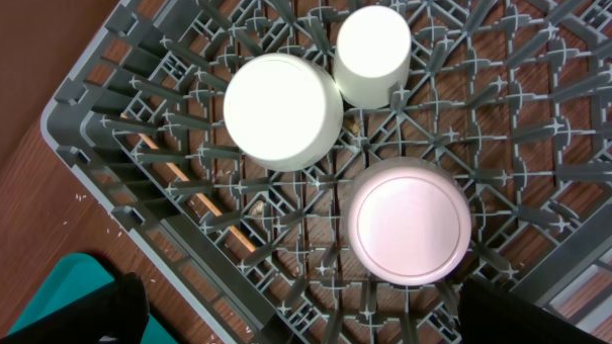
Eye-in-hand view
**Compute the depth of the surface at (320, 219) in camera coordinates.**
381 millimetres

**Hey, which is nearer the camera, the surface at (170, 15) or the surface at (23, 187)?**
the surface at (170, 15)

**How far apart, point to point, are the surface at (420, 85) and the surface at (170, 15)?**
292 millimetres

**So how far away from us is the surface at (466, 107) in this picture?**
343 millimetres

